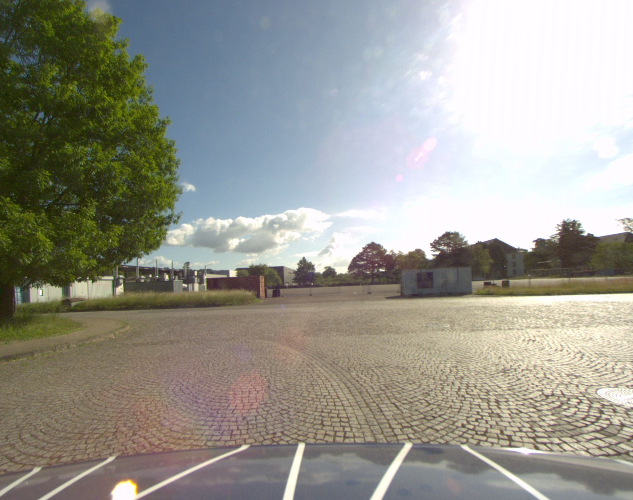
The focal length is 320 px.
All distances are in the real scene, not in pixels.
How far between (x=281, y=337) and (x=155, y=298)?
76.4 feet

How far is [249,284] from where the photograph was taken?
34.3 meters

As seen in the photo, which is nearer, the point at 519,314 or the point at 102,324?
the point at 519,314

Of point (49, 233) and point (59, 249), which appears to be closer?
point (49, 233)

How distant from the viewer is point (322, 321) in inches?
485

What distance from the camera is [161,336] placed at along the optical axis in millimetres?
10598

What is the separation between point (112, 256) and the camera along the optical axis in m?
12.7

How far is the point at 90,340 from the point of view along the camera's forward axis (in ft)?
31.3

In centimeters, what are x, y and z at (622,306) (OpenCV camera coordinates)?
(1267, 243, 1356)

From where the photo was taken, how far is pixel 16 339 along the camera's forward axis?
28.9ft

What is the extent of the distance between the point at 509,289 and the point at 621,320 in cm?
1842

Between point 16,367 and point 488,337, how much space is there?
1120 centimetres

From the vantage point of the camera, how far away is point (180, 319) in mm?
16411

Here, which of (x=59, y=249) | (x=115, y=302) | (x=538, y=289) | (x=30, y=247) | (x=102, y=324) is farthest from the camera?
(x=115, y=302)

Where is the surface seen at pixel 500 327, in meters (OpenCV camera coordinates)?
(5.36, 2.32, 9.35)

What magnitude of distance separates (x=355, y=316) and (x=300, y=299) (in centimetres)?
1714

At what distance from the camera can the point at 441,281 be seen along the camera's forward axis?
98.8 ft

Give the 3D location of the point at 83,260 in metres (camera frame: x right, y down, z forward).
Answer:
(-6.60, 0.31, 8.65)

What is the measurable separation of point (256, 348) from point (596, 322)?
10045 millimetres

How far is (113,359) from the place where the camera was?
7071 mm

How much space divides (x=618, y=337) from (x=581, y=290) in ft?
73.1

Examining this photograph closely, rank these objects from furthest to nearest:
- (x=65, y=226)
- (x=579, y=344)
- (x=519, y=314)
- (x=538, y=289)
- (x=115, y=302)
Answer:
(x=115, y=302) → (x=538, y=289) → (x=519, y=314) → (x=65, y=226) → (x=579, y=344)

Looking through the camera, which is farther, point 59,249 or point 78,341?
point 59,249
